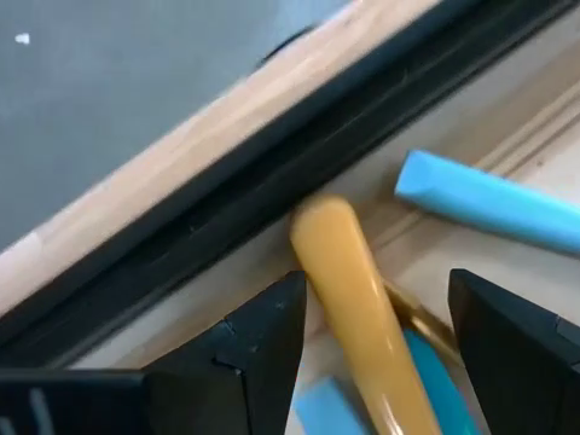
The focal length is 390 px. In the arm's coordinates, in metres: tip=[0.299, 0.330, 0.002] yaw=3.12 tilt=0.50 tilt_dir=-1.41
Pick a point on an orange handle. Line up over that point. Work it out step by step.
Orange handle: at (348, 302)
Where the gripper would land: (381, 288)
Offset right in the image: about -0.009 m
Offset up in the image: about -0.004 m
Image right, in the arm's axes = (cos(yaw), sin(yaw)) = (cos(3.12), sin(3.12)) = (-1.000, 0.022)
Image up, in the arm's axes = (-sin(yaw), cos(yaw)) = (-0.022, -1.000)
Move = offset right * image right + offset up * image up = -0.009 * (-1.000, 0.022) + (-0.004) * (-0.022, -1.000) = (0.009, 0.004) m
Target = tip + move = (0.299, 0.330) + (0.009, 0.004) = (0.308, 0.334) m
Distance to move = sqrt(0.009^2 + 0.004^2) = 0.010 m
Lined up before moving (within 0.02 m)? 0.010 < 0.02, so yes
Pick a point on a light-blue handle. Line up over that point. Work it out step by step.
Light-blue handle: at (547, 220)
Where the gripper would land: (381, 288)
Offset right in the image: about 0.046 m
Offset up in the image: about 0.018 m
Image right, in the arm's axes = (cos(yaw), sin(yaw)) = (cos(3.12), sin(3.12)) = (-1.000, 0.022)
Image up, in the arm's axes = (-sin(yaw), cos(yaw)) = (-0.022, -1.000)
Move = offset right * image right + offset up * image up = 0.046 * (-1.000, 0.022) + 0.018 * (-0.022, -1.000) = (-0.046, -0.017) m
Target = tip + move = (0.299, 0.330) + (-0.046, -0.017) = (0.253, 0.313) m
Distance to move = sqrt((-0.046)^2 + (-0.017)^2) = 0.049 m
Lined up before moving (within 0.02 m)? 0.049 >= 0.02, so no
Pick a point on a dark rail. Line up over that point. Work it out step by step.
Dark rail: at (259, 218)
Where the gripper would land: (381, 288)
Offset right in the image: about -0.034 m
Offset up in the image: about 0.019 m
Image right, in the arm's axes = (cos(yaw), sin(yaw)) = (cos(3.12), sin(3.12)) = (-1.000, 0.022)
Image up, in the arm's axes = (-sin(yaw), cos(yaw)) = (-0.022, -1.000)
Move = offset right * image right + offset up * image up = -0.034 * (-1.000, 0.022) + 0.019 * (-0.022, -1.000) = (0.034, -0.020) m
Target = tip + move = (0.299, 0.330) + (0.034, -0.020) = (0.333, 0.310) m
Distance to move = sqrt(0.034^2 + (-0.020)^2) = 0.039 m
Lined up before moving (within 0.02 m)? 0.039 >= 0.02, so no
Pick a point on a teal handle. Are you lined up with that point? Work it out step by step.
Teal handle: at (440, 381)
Where the gripper would land: (381, 288)
Offset right in the image: about 0.016 m
Offset up in the image: about -0.026 m
Image right, in the arm's axes = (cos(yaw), sin(yaw)) = (cos(3.12), sin(3.12)) = (-1.000, 0.022)
Image up, in the arm's axes = (-sin(yaw), cos(yaw)) = (-0.022, -1.000)
Move = offset right * image right + offset up * image up = 0.016 * (-1.000, 0.022) + (-0.026) * (-0.022, -1.000) = (-0.015, 0.026) m
Target = tip + move = (0.299, 0.330) + (-0.015, 0.026) = (0.284, 0.356) m
Distance to move = sqrt((-0.015)^2 + 0.026^2) = 0.030 m
Lined up (within 0.02 m)? 0.030 >= 0.02, so no
